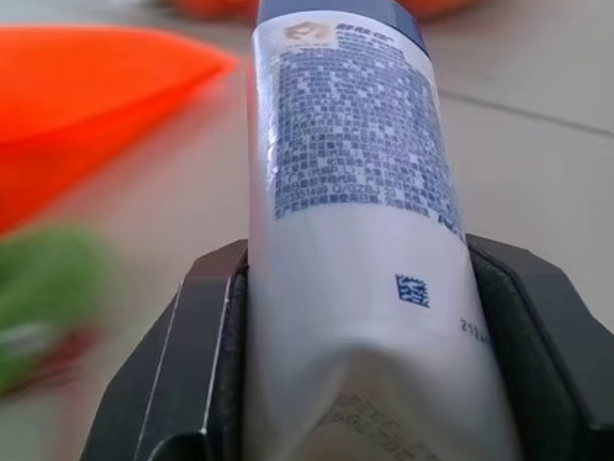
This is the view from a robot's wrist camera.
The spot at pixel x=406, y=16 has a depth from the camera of 12.0 centimeters.
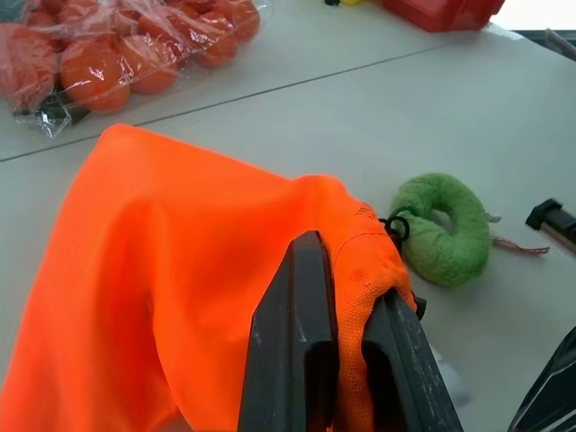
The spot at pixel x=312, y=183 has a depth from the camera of 11.7 centimeters.
